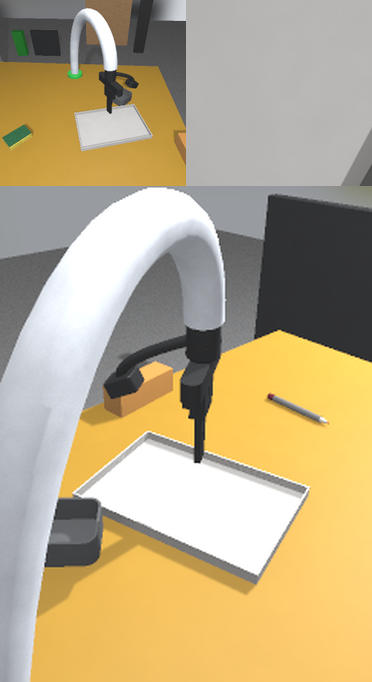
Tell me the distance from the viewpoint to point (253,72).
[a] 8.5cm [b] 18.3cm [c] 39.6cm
[b] 18.3cm
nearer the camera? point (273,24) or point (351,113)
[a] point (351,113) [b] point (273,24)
[b] point (273,24)
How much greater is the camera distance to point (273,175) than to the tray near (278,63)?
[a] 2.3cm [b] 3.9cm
[b] 3.9cm
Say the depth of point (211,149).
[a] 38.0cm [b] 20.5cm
[b] 20.5cm
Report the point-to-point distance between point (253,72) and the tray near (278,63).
1.7cm.
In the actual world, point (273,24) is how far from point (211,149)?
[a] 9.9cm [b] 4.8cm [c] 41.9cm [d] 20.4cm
[a] 9.9cm
